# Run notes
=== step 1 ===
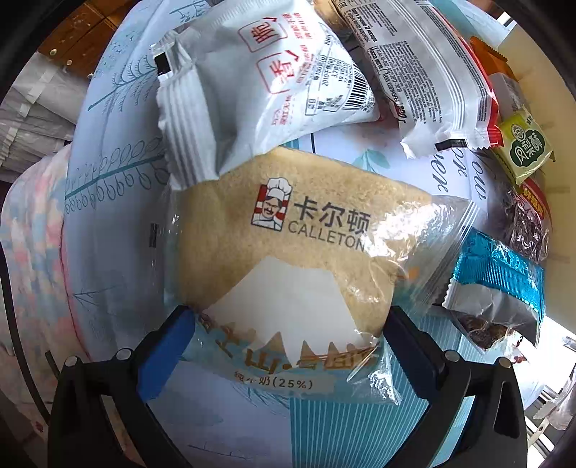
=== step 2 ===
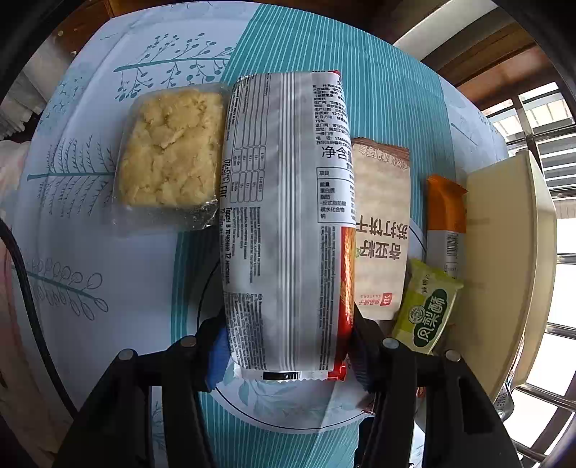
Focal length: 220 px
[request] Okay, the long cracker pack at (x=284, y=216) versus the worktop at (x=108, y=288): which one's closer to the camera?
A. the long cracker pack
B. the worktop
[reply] A.
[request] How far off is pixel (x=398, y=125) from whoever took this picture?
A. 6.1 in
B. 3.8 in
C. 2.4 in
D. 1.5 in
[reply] A.
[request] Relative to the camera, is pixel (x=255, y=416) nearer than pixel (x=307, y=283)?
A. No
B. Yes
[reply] A.
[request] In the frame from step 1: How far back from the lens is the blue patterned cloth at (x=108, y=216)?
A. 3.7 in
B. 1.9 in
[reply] A.
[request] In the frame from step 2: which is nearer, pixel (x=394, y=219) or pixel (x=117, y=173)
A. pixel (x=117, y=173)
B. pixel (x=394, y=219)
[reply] A.
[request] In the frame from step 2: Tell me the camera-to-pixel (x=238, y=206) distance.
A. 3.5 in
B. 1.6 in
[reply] A.
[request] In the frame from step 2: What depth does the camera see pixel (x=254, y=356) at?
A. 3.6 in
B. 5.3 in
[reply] A.
